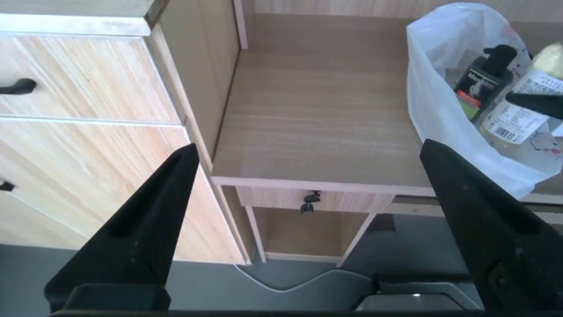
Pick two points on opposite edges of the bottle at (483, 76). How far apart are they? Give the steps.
True size ≈ 6.1 cm
Edge pixels: (470, 64), (499, 91)
Size in the image = √((499 − 470)² + (91 − 64)²) = 40 px
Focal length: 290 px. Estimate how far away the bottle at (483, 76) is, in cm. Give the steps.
Distance = focal length × true size / size in the image = 290 × 6.1 / 40 = 44.2 cm
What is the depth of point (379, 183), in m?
0.447
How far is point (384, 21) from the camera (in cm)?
68.6
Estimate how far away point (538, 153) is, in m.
0.406
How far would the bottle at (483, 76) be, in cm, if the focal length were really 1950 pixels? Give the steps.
Distance = focal length × true size / size in the image = 1950 × 6.1 / 40 = 297.4 cm
